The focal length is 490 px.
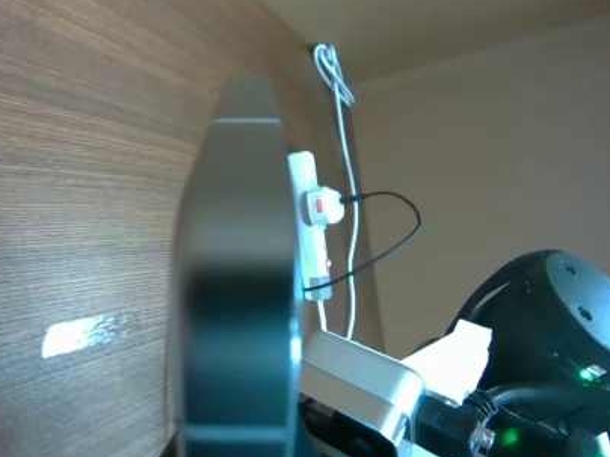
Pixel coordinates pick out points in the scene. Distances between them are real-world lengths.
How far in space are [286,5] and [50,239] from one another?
550 millimetres

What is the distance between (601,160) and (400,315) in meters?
0.457

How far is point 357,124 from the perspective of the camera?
107.4 centimetres

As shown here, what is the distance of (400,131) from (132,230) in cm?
79.0

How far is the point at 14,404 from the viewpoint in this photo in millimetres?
242

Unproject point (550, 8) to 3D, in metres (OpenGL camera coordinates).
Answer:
(0.416, 0.377, -0.901)

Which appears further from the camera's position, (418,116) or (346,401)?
(418,116)

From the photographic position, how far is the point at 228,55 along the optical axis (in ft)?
1.814

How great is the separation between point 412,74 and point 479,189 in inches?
10.57

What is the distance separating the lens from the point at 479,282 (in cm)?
99.6

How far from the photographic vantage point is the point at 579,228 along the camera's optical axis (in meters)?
0.946

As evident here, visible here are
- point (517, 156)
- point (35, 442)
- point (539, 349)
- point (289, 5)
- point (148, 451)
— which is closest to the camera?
point (148, 451)

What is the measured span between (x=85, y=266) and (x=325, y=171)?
22.19 inches

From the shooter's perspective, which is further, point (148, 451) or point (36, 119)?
point (36, 119)

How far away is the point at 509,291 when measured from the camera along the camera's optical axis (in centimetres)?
22.0

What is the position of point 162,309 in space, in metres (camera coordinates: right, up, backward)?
(-0.112, -0.064, -0.372)

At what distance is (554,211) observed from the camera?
0.958 meters

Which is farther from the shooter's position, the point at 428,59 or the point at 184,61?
the point at 428,59

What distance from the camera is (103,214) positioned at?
327 mm

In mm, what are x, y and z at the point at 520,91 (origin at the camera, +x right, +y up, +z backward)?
(399, 257, -978)

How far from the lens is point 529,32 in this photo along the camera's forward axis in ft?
3.145

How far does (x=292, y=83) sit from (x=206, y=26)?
23.9cm

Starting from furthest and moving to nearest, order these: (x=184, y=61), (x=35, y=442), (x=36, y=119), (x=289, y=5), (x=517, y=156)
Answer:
1. (x=517, y=156)
2. (x=289, y=5)
3. (x=184, y=61)
4. (x=36, y=119)
5. (x=35, y=442)
